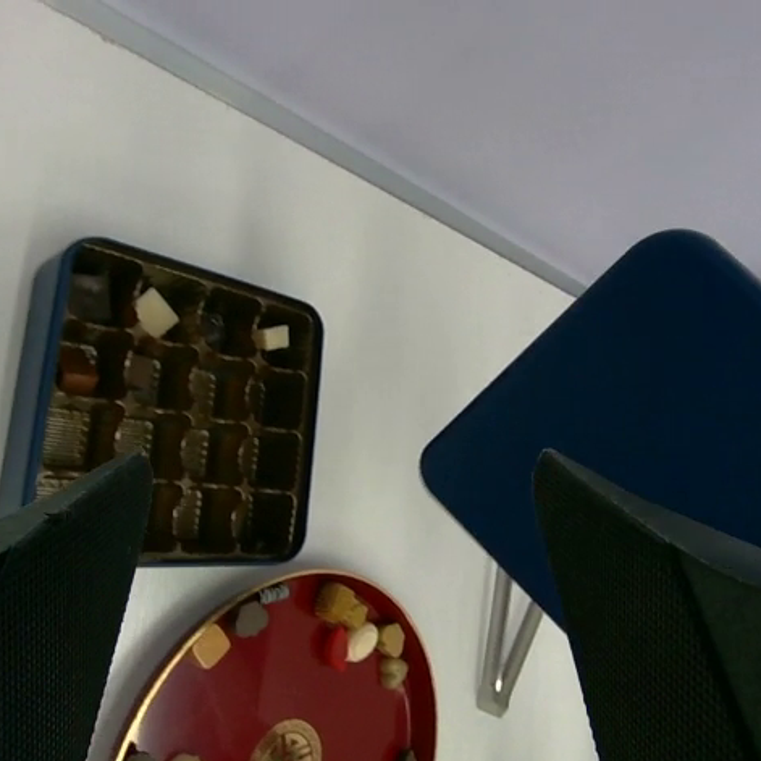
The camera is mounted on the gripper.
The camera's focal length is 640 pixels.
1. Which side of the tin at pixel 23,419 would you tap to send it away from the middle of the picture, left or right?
right
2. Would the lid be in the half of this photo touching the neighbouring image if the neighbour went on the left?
no
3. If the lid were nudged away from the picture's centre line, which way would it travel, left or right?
right
